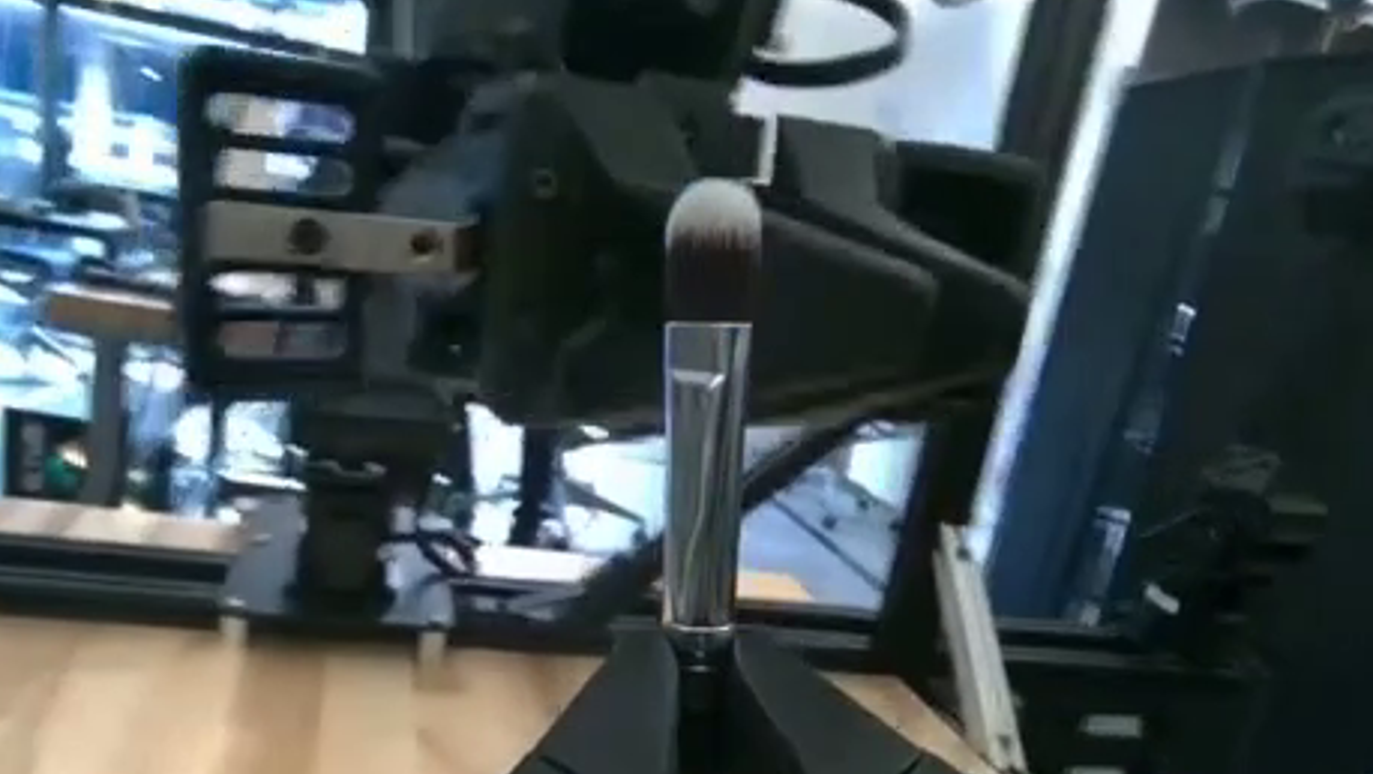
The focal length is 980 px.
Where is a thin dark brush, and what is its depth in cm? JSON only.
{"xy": [711, 235], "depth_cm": 9.5}
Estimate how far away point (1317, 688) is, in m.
2.037
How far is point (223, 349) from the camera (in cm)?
17.4
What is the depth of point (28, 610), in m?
0.509
